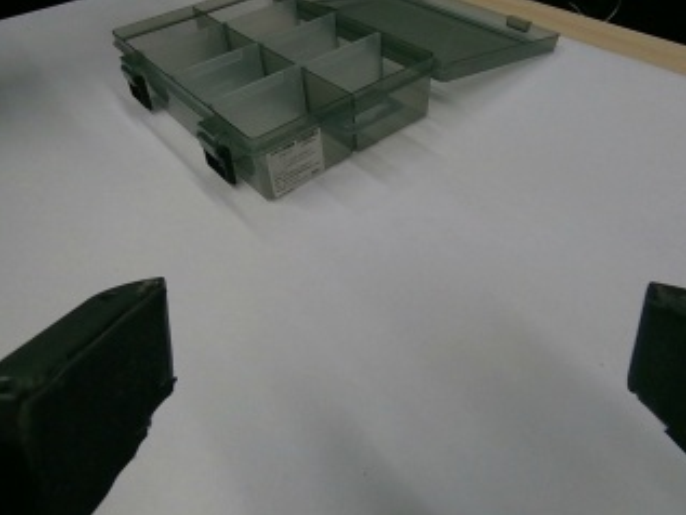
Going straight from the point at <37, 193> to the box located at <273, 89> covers 15.5 cm.
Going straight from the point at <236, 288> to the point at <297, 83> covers 13.5 cm.
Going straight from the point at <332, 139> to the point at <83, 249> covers 14.5 cm.
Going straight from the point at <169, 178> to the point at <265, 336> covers 13.3 cm.
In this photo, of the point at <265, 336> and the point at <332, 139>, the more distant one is the point at <332, 139>.
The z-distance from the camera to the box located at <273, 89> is 27.6 cm.
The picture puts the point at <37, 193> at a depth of 28.4 cm.
